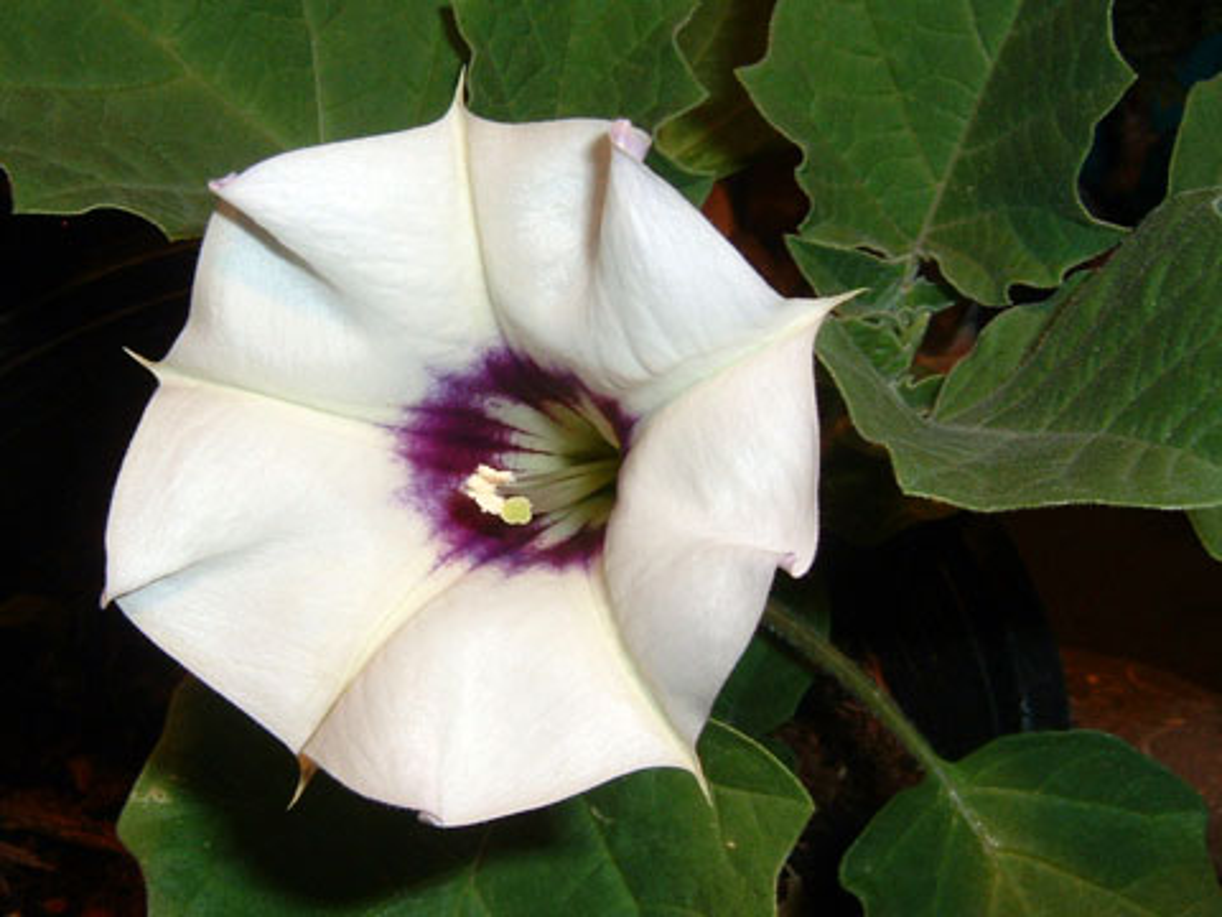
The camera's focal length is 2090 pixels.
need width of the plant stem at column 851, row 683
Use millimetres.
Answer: 4 millimetres
